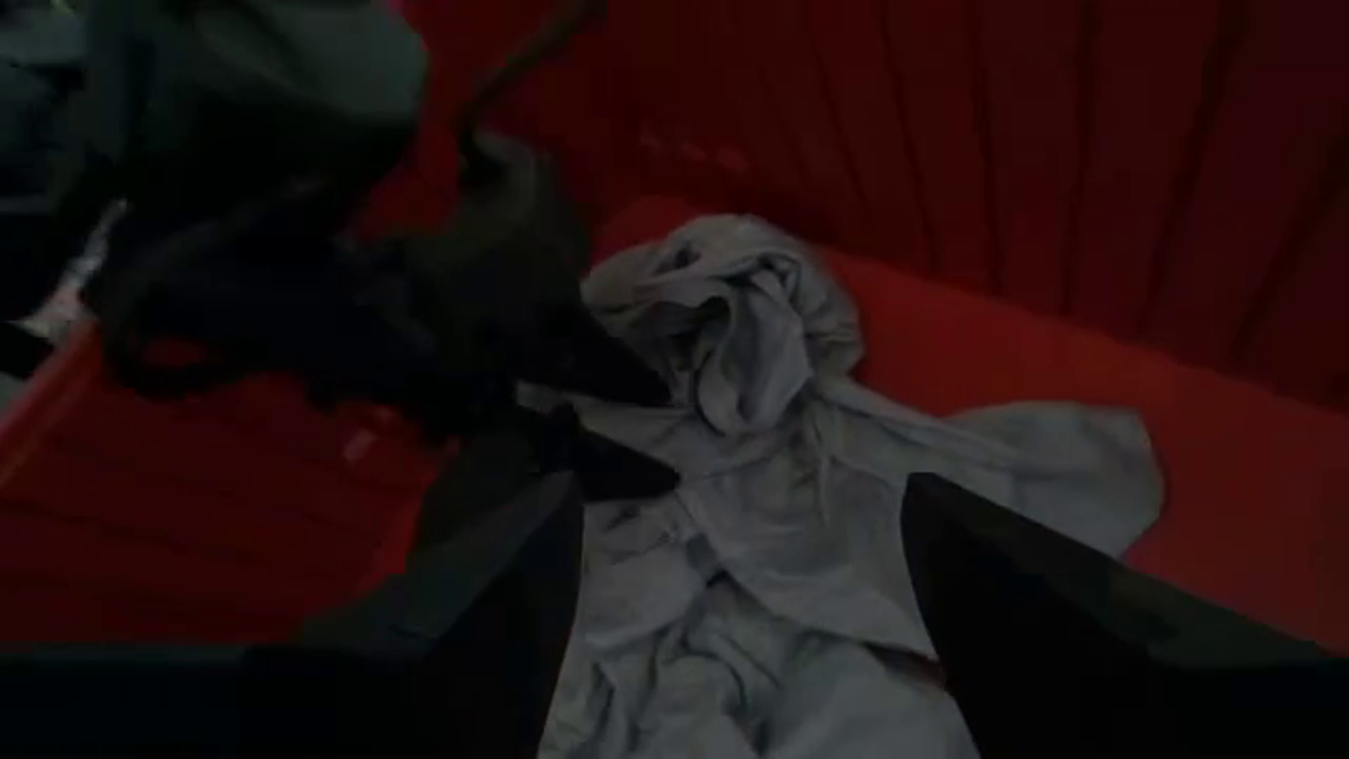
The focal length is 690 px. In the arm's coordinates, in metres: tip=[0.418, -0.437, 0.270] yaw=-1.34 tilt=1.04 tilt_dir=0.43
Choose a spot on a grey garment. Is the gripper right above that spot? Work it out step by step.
Grey garment: at (747, 591)
Going straight down, the gripper lands at: (874, 730)
Offset right in the picture ≈ -0.045 m
Offset up in the picture ≈ 0.058 m
Picture right, in the arm's axes = (cos(yaw), sin(yaw)) = (cos(-1.34), sin(-1.34)) = (0.229, -0.973)
Picture up, in the arm's axes = (-sin(yaw), cos(yaw)) = (0.973, 0.229)
Move = offset right × picture right + offset up × picture up = -0.045 × (0.229, -0.973) + 0.058 × (0.973, 0.229) = (0.046, 0.057) m
New position = tip + move = (0.418, -0.437) + (0.046, 0.057) = (0.464, -0.380) m
Distance to move = √(0.046² + 0.057²) = 0.073 m
Lined up (within 0.02 m)? 0.073 ≥ 0.02, so no
